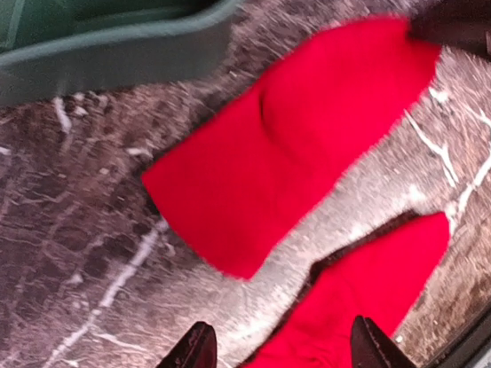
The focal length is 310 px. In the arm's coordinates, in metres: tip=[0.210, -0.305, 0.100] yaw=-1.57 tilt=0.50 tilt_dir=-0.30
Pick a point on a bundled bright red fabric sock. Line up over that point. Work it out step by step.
Bundled bright red fabric sock: pixel (237, 184)
Where the gripper would land: (259, 272)
Gap right in the picture ~ -0.011 m
Gap up in the picture ~ 0.051 m
Picture right, in the arm's axes = (cos(yaw), sin(yaw)) = (cos(-1.57), sin(-1.57)) = (0.001, -1.000)
Picture up, in the arm's axes = (-sin(yaw), cos(yaw)) = (1.000, 0.001)
Move = gap right * picture right + gap up * picture up = -0.011 * (0.001, -1.000) + 0.051 * (1.000, 0.001) = (0.051, 0.011) m
Target = tip + move = (0.210, -0.305) + (0.051, 0.011) = (0.261, -0.294) m
Distance to move = sqrt(0.051**2 + 0.011**2) = 0.052 m
Already lined up (within 0.02 m)? 0.052 >= 0.02, so no
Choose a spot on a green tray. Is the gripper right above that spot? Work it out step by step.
Green tray: pixel (87, 23)
Where the gripper would land: (259, 272)
Gap right in the picture ~ -0.118 m
Gap up in the picture ~ 0.160 m
Picture right, in the arm's axes = (cos(yaw), sin(yaw)) = (cos(-1.57), sin(-1.57)) = (0.001, -1.000)
Picture up, in the arm's axes = (-sin(yaw), cos(yaw)) = (1.000, 0.001)
Move = gap right * picture right + gap up * picture up = -0.118 * (0.001, -1.000) + 0.160 * (1.000, 0.001) = (0.160, 0.118) m
Target = tip + move = (0.210, -0.305) + (0.160, 0.118) = (0.370, -0.187) m
Distance to move = sqrt(0.160**2 + 0.118**2) = 0.199 m
Lined up (within 0.02 m)? 0.199 >= 0.02, so no
